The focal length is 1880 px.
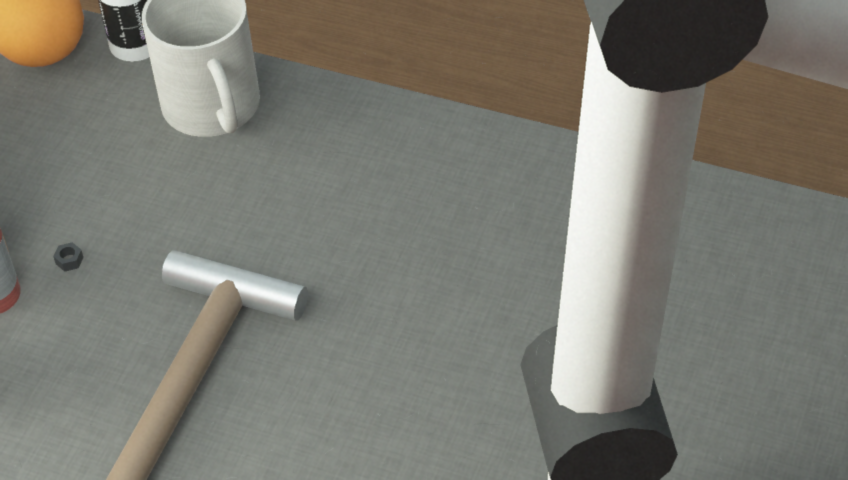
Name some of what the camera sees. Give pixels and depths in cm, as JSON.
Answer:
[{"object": "nut", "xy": [65, 252], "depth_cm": 147.6}, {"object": "mug", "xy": [203, 73], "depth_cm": 149.8}]

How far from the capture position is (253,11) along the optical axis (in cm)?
258.2

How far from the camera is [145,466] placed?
1.328 metres

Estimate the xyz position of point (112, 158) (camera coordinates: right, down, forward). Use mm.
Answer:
(-255, -67, 1543)

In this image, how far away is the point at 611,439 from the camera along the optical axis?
1.098m

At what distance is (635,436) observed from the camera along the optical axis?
110.0cm

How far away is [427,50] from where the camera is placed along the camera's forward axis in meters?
2.519

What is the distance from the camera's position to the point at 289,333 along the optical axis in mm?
1421

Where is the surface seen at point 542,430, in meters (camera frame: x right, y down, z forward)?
(0.071, 0.114, 1.130)

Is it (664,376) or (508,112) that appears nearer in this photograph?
(664,376)

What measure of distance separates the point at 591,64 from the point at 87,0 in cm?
180.1

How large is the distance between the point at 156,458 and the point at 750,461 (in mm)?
421

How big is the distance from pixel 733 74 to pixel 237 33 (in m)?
1.122

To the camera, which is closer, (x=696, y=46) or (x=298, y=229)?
(x=696, y=46)

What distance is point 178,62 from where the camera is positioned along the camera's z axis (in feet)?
4.886

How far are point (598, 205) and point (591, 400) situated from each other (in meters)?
0.166

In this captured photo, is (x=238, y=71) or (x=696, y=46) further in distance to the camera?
(x=238, y=71)

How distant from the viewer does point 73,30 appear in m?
1.582
